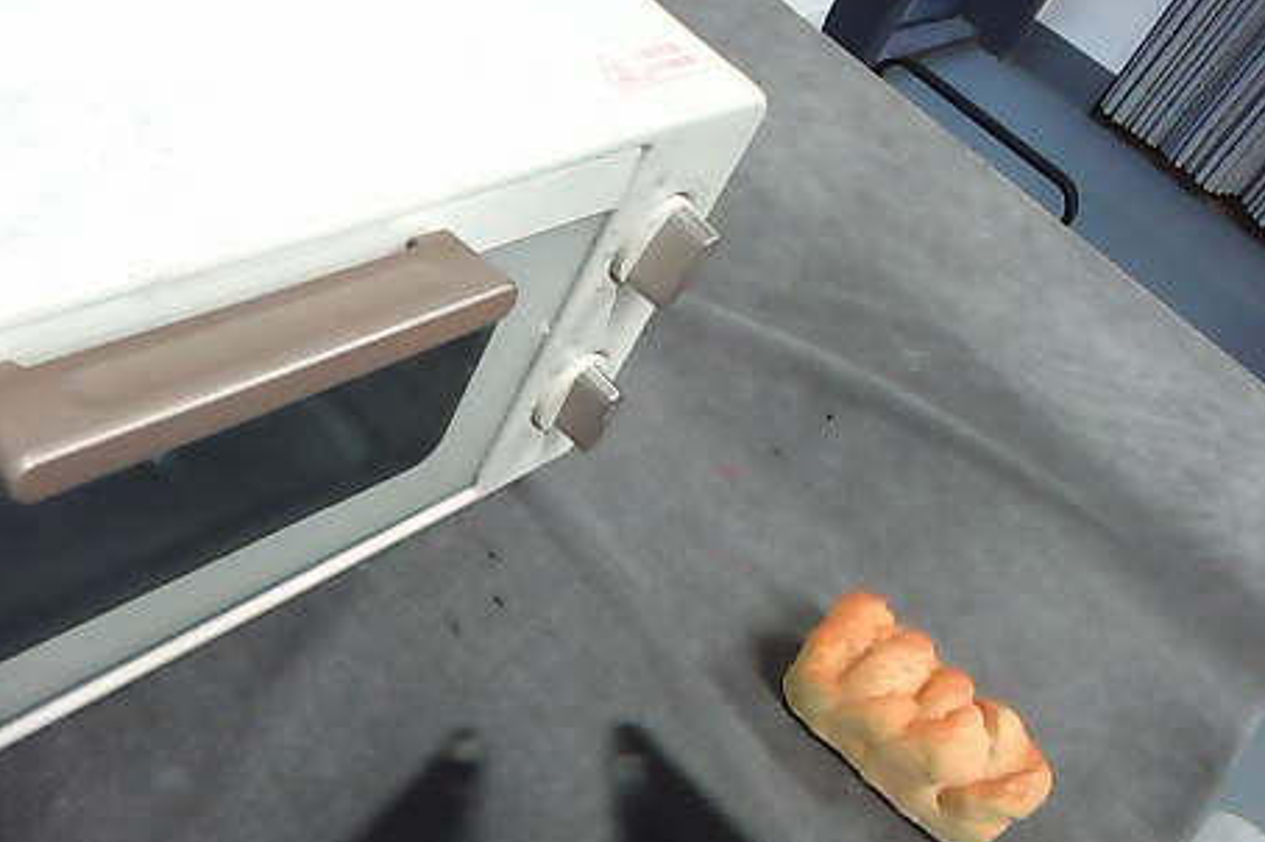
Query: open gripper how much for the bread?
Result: Close to 5.6cm.
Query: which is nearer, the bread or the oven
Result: Should be the oven.
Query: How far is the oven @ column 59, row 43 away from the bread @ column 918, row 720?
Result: I get 37.1cm.
